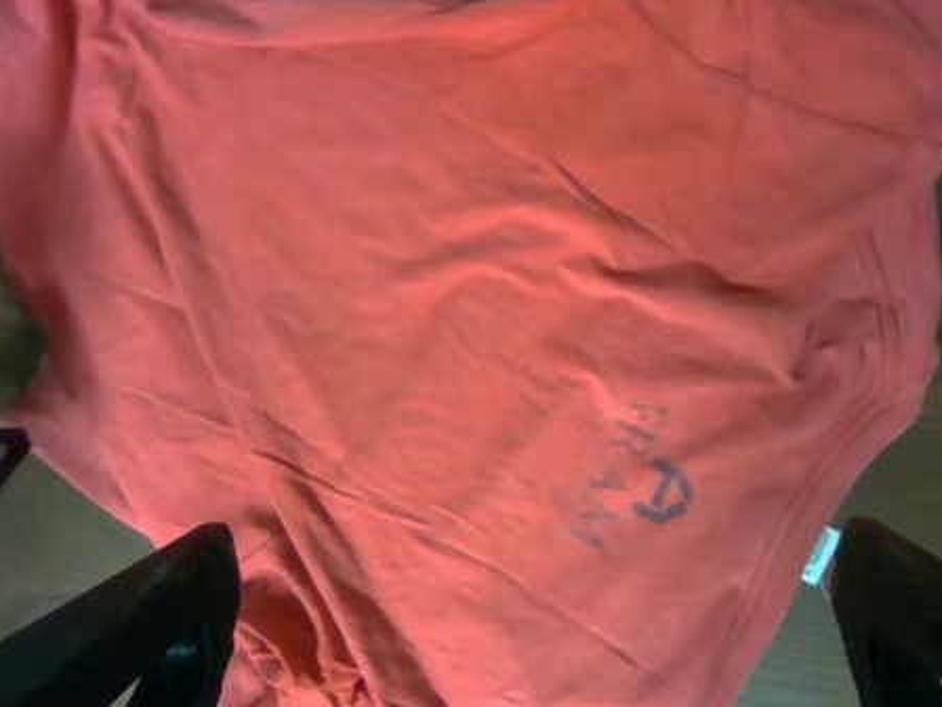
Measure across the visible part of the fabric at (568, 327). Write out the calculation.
Physical span ~ 56.8 cm
Opposite edges: (47, 327), (936, 327)
Apparent span = 936 - 47 = 889 px
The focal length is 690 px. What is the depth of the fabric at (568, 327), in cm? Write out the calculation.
Distance = focal length * physical span / apparent span = 690 * 56.8 / 889 = 44.1 cm
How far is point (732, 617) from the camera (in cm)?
37.5
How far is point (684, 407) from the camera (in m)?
0.376
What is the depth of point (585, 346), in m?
0.389
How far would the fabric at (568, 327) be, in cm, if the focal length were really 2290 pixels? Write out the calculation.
Distance = focal length * physical span / apparent span = 2290 * 56.8 / 889 = 146.3 cm
